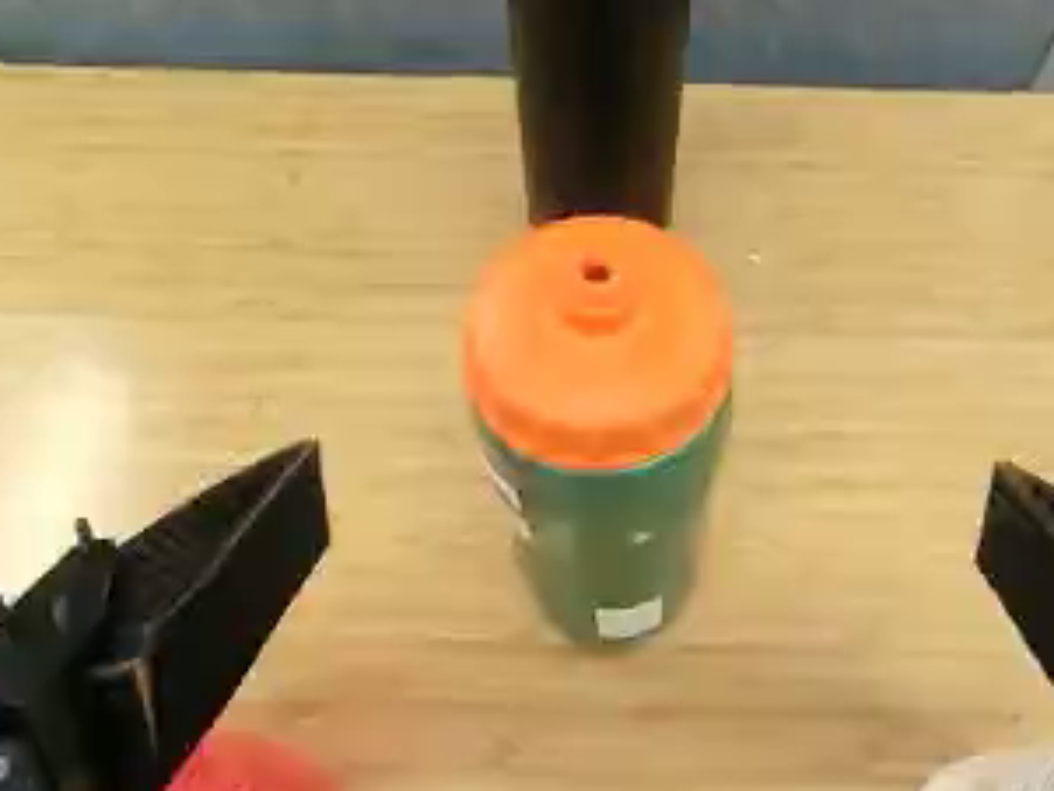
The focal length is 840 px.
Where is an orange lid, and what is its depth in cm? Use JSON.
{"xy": [600, 313], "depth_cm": 19.4}
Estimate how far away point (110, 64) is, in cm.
58.1
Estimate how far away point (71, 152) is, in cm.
50.9
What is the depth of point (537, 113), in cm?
34.4
